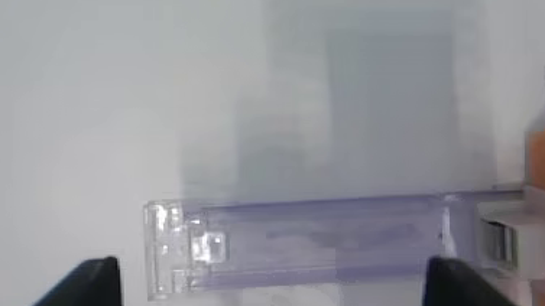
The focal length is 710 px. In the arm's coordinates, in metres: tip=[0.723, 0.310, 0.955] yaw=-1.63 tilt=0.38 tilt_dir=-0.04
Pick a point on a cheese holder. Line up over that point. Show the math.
Cheese holder: at (310, 243)
Going straight down, the gripper lands at: (271, 194)
Error right in the picture ≈ 0.015 m
Error up in the picture ≈ -0.019 m
Picture right, in the arm's axes = (cos(yaw), sin(yaw)) = (cos(-1.63), sin(-1.63)) = (-0.059, -0.998)
Picture up, in the arm's axes = (-sin(yaw), cos(yaw)) = (0.998, -0.059)
Move = error right * picture right + error up * picture up = 0.015 * (-0.059, -0.998) + (-0.019) * (0.998, -0.059) = (-0.020, -0.014) m
New position = tip + move = (0.723, 0.310) + (-0.020, -0.014) = (0.703, 0.296) m
Length of the move = sqrt((-0.020)^2 + (-0.014)^2) = 0.024 m
Lined up before the move (within 0.02 m)? 0.024 >= 0.02, so no
